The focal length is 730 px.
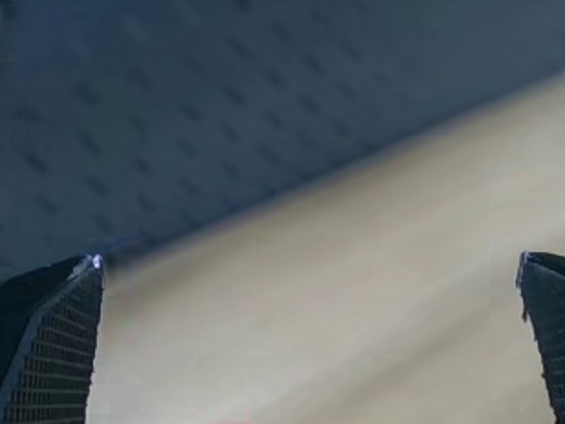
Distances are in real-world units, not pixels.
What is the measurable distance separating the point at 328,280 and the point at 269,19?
13.7cm

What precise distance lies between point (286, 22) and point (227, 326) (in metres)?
0.144

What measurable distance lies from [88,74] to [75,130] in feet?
0.087

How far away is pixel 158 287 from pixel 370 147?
0.481ft

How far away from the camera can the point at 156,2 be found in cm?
25.9

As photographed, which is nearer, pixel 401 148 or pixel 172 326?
pixel 172 326

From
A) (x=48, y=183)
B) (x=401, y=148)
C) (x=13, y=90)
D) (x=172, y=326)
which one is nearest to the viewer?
(x=13, y=90)

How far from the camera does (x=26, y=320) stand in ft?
0.256

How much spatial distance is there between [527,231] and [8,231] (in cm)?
27.1

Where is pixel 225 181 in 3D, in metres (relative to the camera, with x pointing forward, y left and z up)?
(0.358, 0.028, 0.015)

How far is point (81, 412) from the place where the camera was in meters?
0.093

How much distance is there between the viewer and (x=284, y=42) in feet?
1.035

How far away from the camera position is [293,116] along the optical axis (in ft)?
1.166

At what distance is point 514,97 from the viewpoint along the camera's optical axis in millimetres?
485

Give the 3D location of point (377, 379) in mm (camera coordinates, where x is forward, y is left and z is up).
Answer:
(333, -43, -77)

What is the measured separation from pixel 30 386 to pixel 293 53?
0.268 meters

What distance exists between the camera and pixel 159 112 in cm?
29.9

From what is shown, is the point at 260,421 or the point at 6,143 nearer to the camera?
the point at 6,143

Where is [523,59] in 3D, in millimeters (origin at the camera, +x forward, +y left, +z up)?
(459, -151, 96)

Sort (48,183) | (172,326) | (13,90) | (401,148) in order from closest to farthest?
(13,90), (48,183), (172,326), (401,148)

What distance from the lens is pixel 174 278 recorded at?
364mm

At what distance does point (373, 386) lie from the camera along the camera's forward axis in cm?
33.0

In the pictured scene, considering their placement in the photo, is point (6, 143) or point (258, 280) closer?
point (6, 143)
